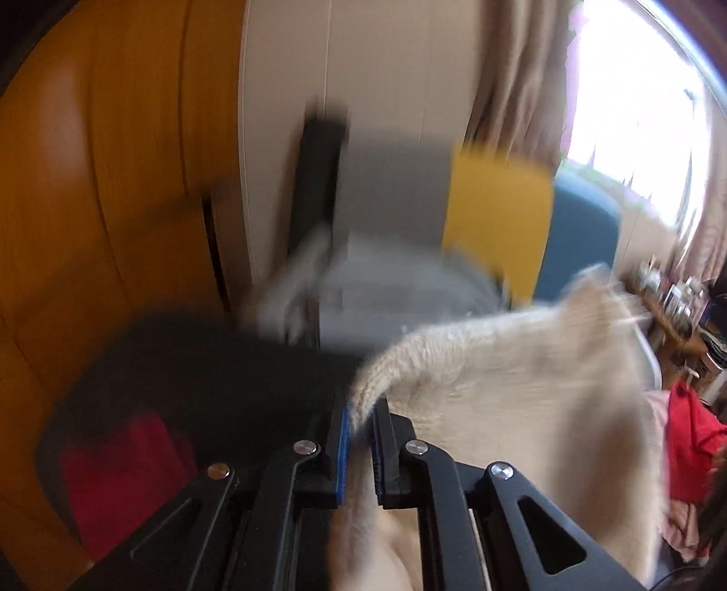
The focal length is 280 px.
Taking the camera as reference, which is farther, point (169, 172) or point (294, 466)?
point (169, 172)

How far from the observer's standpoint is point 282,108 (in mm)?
917

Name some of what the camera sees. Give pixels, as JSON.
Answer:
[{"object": "red garment", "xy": [118, 478]}]

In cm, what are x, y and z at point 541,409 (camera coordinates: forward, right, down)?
(16.6, 13.5, 7.0)

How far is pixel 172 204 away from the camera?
2.521ft

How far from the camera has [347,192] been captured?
36.06 inches

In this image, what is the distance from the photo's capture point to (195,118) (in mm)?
717

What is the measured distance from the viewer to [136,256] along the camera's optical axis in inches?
25.72

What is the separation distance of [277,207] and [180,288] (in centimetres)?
59.3

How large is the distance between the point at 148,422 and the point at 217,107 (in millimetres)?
1167

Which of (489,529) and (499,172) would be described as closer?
(489,529)

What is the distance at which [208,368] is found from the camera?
1.398 ft

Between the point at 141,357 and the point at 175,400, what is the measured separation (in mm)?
152

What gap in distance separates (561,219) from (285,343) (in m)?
0.941

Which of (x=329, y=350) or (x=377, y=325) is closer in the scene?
(x=329, y=350)

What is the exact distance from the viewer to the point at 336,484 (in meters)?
0.066

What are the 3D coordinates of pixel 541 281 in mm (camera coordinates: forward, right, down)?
(834, 646, -119)

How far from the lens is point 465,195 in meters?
0.807
